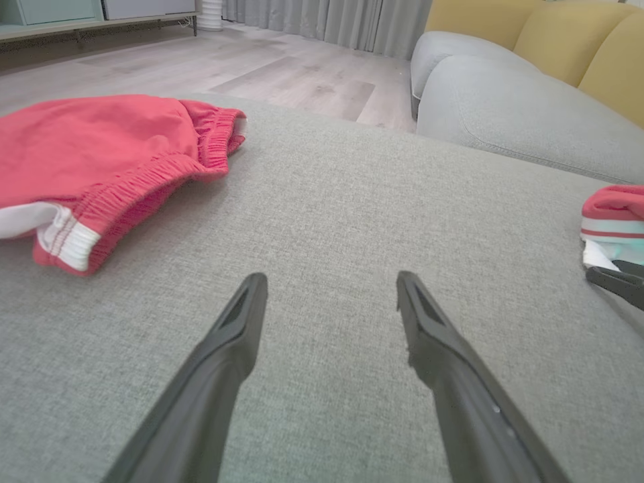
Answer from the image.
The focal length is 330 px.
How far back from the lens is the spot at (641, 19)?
Around 1058 mm

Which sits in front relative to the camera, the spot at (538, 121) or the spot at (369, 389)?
The spot at (369, 389)

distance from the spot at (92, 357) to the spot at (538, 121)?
Around 766 mm

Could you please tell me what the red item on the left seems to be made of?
It seems to be made of soft fabric.

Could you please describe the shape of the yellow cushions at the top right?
Plump with rounded edges

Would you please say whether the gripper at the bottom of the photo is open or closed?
The gripper is open.

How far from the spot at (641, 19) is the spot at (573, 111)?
Around 779 mm

